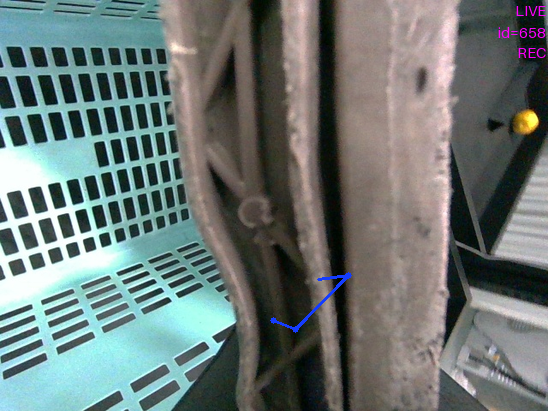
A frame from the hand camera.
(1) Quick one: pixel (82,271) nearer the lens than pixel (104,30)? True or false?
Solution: False
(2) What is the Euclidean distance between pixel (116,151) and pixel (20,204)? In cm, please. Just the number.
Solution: 8.2
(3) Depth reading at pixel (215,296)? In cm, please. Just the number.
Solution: 28.4
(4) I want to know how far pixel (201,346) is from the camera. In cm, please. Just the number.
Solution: 23.8
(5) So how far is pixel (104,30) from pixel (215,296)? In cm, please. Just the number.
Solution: 22.7
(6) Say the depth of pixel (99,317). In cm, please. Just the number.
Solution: 26.6
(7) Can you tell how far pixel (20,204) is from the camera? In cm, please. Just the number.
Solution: 26.3
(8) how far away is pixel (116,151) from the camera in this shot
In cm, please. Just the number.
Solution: 29.4
